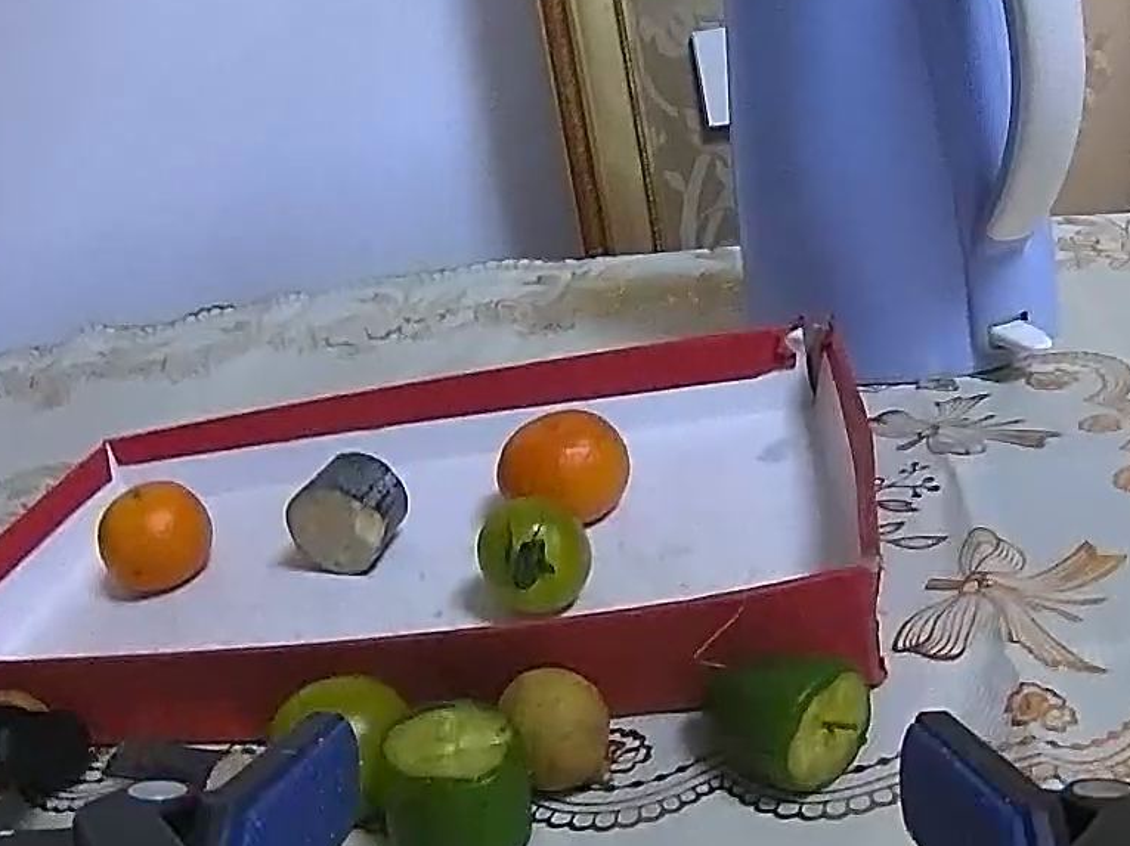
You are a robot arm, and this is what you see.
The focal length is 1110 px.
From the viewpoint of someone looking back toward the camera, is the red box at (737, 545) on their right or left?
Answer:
left
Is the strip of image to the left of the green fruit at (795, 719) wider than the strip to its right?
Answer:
yes
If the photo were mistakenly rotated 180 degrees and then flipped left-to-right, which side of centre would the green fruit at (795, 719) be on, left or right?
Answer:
right
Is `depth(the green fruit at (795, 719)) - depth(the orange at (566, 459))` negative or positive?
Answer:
negative
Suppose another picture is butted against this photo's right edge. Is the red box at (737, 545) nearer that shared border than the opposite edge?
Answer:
yes
